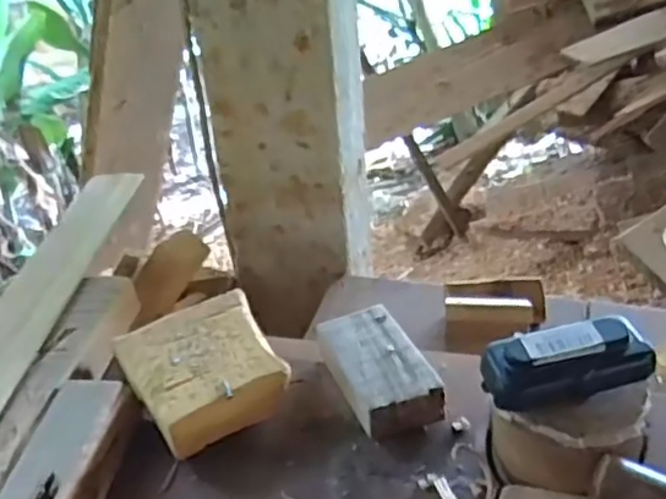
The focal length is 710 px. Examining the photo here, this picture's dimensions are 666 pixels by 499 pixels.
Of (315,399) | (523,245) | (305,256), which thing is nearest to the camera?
(315,399)

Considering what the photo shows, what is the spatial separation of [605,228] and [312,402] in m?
1.623

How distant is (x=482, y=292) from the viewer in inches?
28.24

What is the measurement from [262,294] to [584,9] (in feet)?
5.350

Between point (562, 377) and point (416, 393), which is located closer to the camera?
point (562, 377)

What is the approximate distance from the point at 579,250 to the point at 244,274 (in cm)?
137.5

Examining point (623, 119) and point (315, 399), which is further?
point (623, 119)

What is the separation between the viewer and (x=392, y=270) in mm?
2578

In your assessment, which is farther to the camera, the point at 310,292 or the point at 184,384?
the point at 310,292

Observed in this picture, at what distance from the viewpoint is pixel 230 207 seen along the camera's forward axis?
0.856 m

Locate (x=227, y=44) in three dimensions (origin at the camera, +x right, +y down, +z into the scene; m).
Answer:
(-0.107, -0.207, 0.728)

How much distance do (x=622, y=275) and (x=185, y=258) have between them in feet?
4.723

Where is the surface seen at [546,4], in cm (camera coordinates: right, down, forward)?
(66.6, -76.6, 219.4)

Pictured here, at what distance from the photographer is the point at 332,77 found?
0.725 metres

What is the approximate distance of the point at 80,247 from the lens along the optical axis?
2.332ft

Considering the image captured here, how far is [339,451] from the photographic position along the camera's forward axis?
0.531 metres

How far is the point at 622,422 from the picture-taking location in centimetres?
43.8

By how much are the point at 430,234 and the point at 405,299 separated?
5.343 feet

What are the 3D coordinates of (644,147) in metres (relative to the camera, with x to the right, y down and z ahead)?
(0.986, -0.324, 2.211)

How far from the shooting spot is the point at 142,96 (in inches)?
36.79

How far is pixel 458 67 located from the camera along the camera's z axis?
6.730 feet

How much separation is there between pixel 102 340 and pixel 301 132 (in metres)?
0.298

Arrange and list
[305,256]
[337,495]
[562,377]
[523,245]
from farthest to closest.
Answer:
[523,245] → [305,256] → [337,495] → [562,377]
